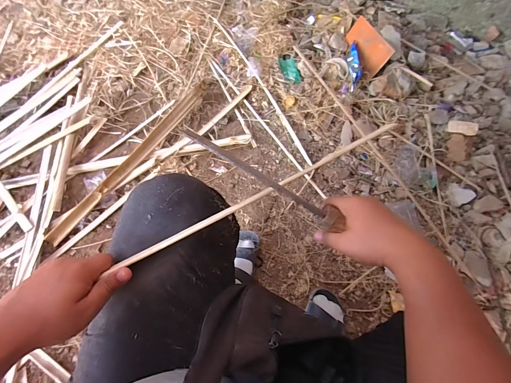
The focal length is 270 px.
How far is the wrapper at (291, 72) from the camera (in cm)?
98.0
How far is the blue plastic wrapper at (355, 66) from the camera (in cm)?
94.5
